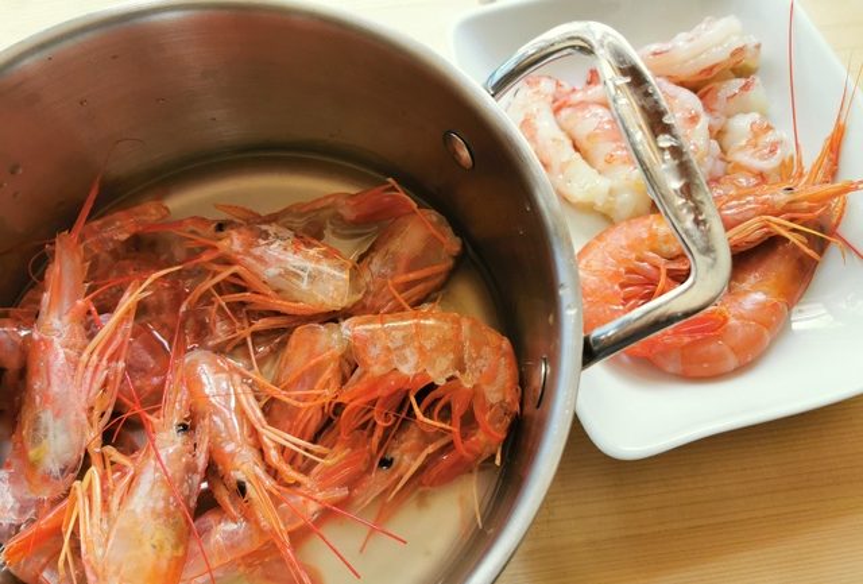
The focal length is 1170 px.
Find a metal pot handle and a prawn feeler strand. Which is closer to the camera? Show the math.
Metal pot handle: pixel (656, 167), depth: about 34.6 cm
Prawn feeler strand: pixel (345, 514), depth: about 40.3 cm
Depths: 34.6 < 40.3
Closer to the camera: metal pot handle
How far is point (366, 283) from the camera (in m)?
0.44
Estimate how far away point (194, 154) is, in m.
0.47
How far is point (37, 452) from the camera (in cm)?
39.5
